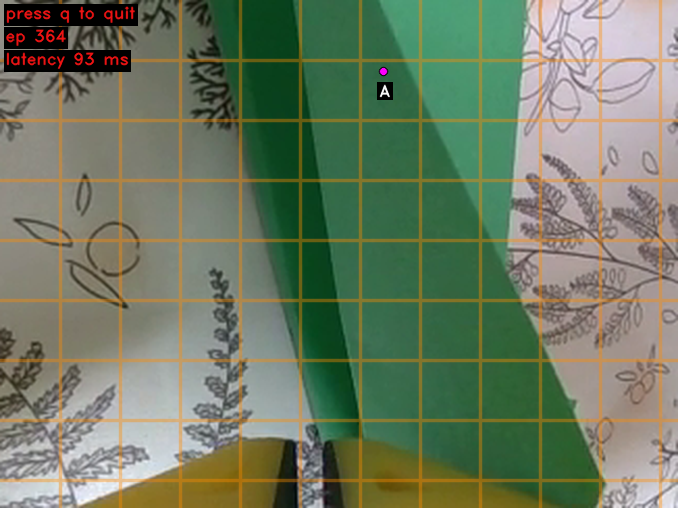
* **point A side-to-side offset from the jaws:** 0.007 meters to the right
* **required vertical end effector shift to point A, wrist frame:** 0.046 meters up
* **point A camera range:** 0.081 meters
